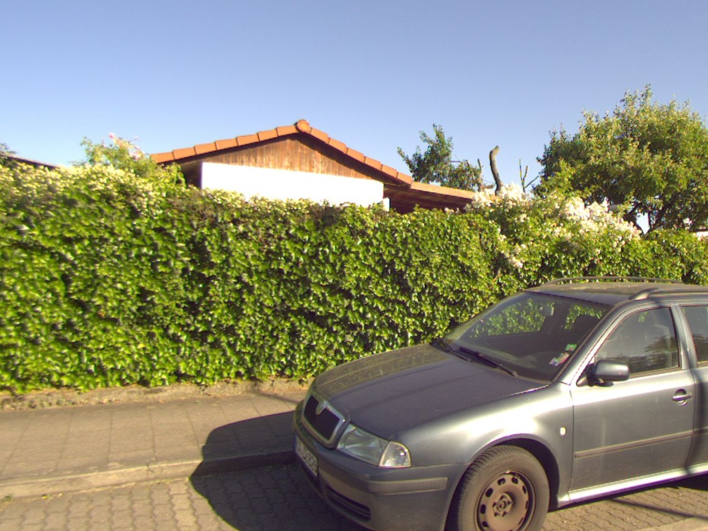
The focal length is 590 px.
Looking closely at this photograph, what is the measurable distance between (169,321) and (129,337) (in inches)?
15.6

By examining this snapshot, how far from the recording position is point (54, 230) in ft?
18.7

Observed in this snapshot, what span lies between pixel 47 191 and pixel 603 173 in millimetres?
9773

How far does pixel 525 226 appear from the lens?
7.48 m

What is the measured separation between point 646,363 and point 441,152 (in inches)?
566

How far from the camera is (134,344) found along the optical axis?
6141 millimetres

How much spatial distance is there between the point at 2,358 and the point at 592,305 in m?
5.15

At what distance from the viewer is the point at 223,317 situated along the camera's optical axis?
6.25m

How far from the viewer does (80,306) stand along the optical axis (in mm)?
5883

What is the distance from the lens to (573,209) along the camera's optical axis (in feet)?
25.9

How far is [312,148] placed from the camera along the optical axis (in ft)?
35.6

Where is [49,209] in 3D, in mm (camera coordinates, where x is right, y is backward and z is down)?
(-2681, -5732, -480)

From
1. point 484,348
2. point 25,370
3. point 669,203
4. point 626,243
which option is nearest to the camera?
point 484,348

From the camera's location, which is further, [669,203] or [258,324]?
[669,203]

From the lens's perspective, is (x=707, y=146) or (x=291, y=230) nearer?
(x=291, y=230)

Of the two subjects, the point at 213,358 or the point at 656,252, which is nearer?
the point at 213,358

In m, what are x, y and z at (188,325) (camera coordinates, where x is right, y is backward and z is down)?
(-1.65, -6.27, 0.59)

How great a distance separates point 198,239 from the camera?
6.19 meters

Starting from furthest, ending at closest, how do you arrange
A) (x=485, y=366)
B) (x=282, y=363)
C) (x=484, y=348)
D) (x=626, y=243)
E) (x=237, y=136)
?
(x=237, y=136) > (x=626, y=243) > (x=282, y=363) > (x=484, y=348) > (x=485, y=366)

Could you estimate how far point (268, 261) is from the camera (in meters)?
6.34

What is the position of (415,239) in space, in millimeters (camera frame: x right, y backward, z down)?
(707, -6679, -287)

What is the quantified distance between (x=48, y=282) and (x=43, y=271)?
0.38ft

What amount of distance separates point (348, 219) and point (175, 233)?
1.74m
